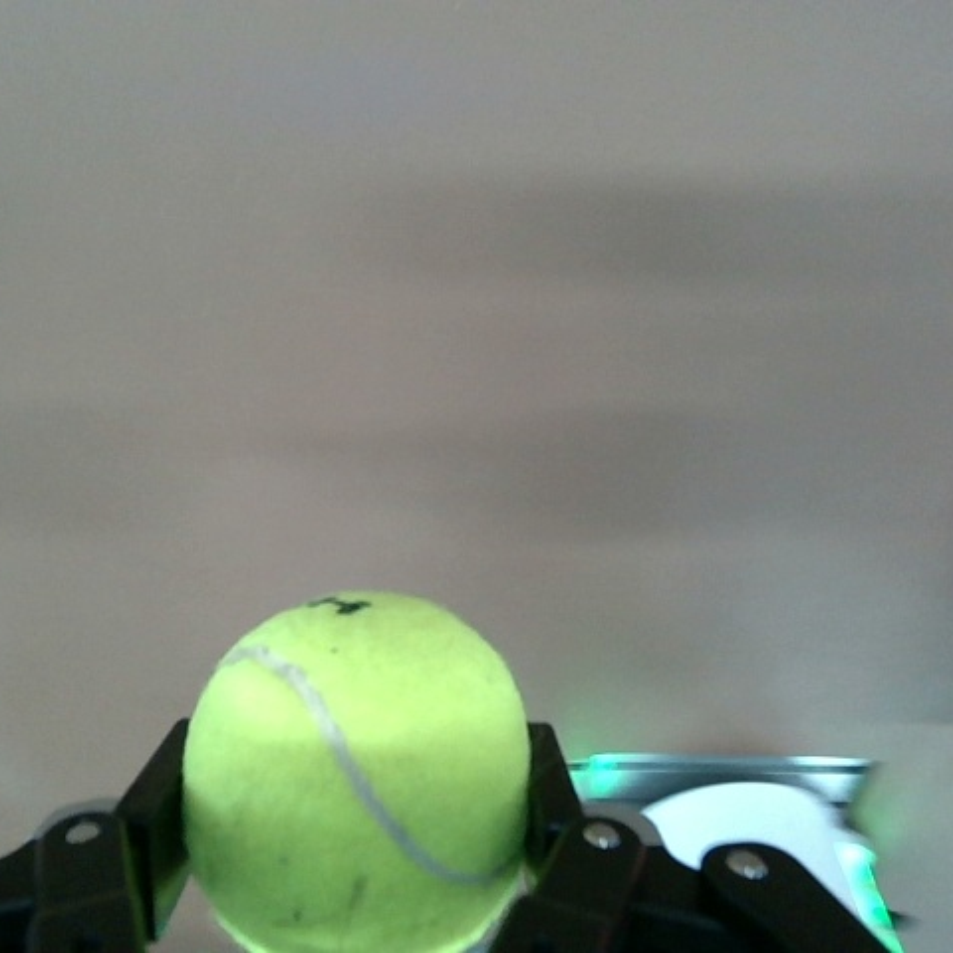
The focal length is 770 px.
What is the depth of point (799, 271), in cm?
28.4
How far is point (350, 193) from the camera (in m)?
0.267
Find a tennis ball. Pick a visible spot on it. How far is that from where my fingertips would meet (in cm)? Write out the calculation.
Where the fingertips would meet: at (369, 759), depth ≈ 16.4 cm
Tennis ball: at (356, 773), depth ≈ 11.7 cm
Forward = object depth - fingertip depth = 11.7 - 16.4 = -4.7 cm
Right of the fingertips ≈ 0.1 cm
Down from the fingertips ≈ -1.5 cm
Straight-line distance = √(forward² + right² + down²) = √((-4.7)² + 0.1² + (-1.5)²) = 4.9 cm
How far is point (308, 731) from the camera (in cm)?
12.0
